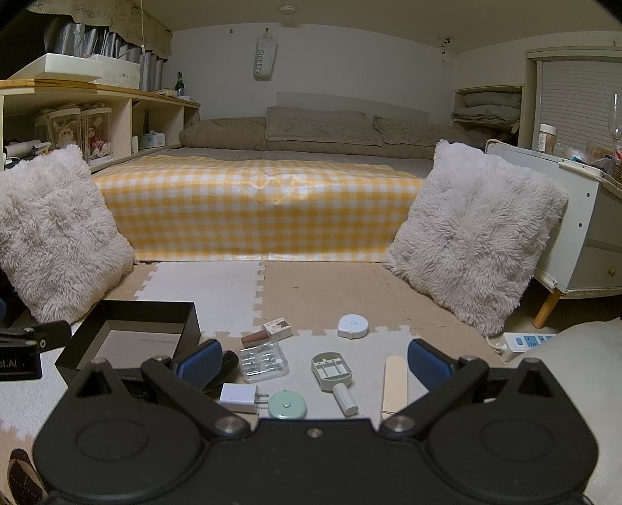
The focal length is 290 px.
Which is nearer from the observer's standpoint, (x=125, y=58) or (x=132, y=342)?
(x=132, y=342)

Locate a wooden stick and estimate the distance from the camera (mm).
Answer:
(395, 382), 385 mm

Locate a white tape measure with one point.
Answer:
(353,325)

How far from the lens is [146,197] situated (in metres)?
0.604

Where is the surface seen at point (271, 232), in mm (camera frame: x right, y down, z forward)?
(-113, -91, 702)

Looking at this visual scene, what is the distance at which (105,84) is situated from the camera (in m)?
0.629

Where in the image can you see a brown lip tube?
(255, 337)

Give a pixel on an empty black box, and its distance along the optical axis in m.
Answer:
[128, 333], 0.440 m

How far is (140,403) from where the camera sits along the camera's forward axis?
0.181 ft

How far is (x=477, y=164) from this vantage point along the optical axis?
53.1 centimetres

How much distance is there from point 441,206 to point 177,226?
0.630 metres

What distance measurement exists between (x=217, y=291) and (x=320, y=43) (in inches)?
76.40

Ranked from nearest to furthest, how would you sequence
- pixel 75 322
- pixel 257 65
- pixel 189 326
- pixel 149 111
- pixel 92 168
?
pixel 189 326
pixel 75 322
pixel 92 168
pixel 149 111
pixel 257 65

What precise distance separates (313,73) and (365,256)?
1.655 m

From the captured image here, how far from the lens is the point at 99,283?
498 mm

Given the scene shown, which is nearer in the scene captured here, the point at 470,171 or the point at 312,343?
the point at 312,343

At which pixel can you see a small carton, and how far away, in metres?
(278,328), 0.473 metres

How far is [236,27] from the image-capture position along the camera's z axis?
1.463 meters

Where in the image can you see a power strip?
(524, 343)

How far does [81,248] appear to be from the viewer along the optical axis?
17.89 inches

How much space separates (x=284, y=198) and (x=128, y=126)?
2.679 feet

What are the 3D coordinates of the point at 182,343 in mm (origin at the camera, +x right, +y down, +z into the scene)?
(-191, 106, 369)

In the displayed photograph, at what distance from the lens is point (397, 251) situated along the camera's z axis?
0.706 meters
